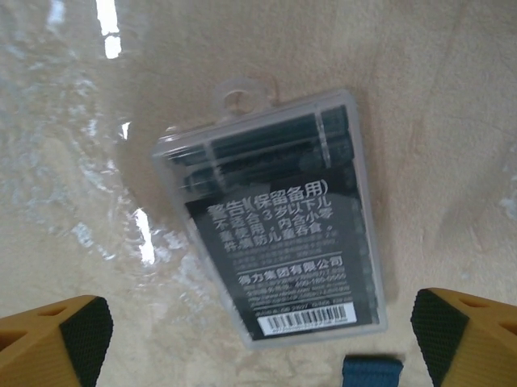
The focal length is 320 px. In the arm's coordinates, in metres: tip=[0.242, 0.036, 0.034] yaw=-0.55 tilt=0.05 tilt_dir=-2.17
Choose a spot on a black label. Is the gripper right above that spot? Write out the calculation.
Black label: at (275, 226)
Where the gripper would land: (258, 274)
Error right in the image ≈ 0.005 m
Error up in the image ≈ 0.020 m
Image right, in the arm's axes = (cos(yaw), sin(yaw)) = (cos(-0.55), sin(-0.55)) = (0.853, -0.523)
Image up, in the arm's axes = (-sin(yaw), cos(yaw)) = (0.523, 0.853)
Move = error right × image right + error up × image up = 0.005 × (0.853, -0.523) + 0.020 × (0.523, 0.853) = (0.015, 0.014) m
Goal = tip + move = (0.242, 0.036) + (0.015, 0.014) = (0.257, 0.050) m
Length of the move = √(0.015² + 0.014²) = 0.021 m
Lined up (within 0.02 m)? 0.021 ≥ 0.02, so no
